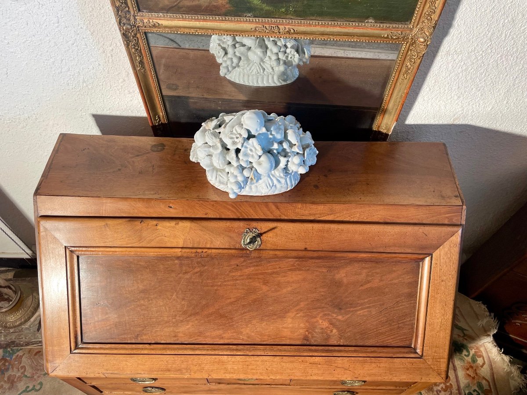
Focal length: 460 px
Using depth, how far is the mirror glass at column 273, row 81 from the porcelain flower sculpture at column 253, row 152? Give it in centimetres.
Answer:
about 27.6 cm
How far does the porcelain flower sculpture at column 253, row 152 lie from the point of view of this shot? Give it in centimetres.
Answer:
about 101.3 cm
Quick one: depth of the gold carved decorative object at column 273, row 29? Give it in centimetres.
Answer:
about 107.0 cm
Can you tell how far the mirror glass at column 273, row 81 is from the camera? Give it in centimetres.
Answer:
about 119.4 cm
